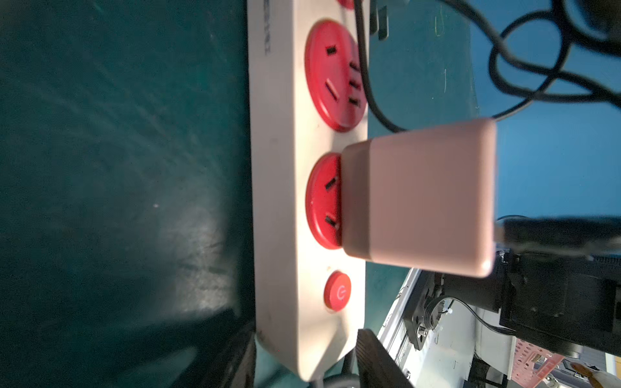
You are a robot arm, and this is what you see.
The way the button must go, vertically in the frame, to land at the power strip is up.
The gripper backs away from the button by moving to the left.
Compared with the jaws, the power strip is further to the left in the image.
